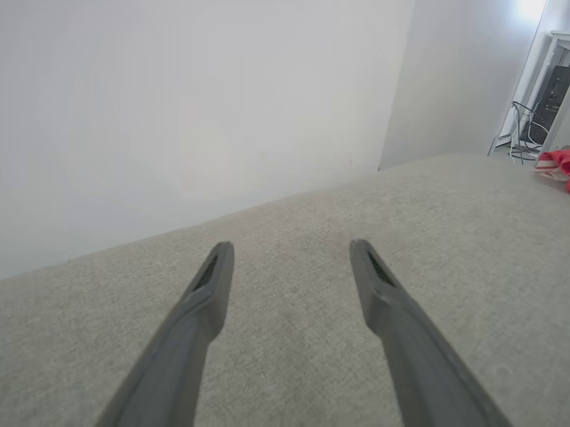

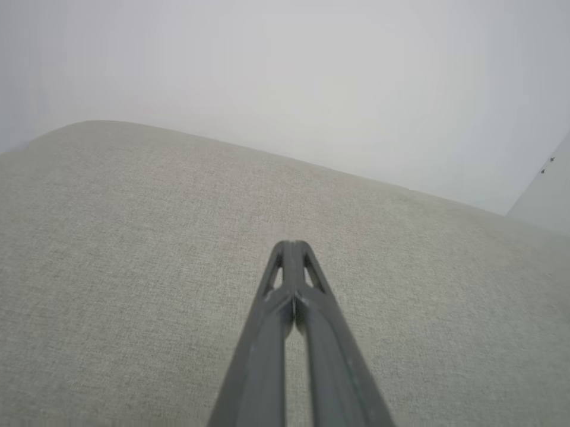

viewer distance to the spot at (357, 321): 10 in
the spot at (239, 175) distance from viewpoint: 16 in
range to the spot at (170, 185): 14 in
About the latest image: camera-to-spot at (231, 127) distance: 26 in
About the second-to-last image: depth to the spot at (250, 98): 16 in
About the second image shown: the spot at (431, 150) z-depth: 28 in
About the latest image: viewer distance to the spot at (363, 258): 12 in
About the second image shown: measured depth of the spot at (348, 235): 13 in
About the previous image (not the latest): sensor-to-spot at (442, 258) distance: 8 in
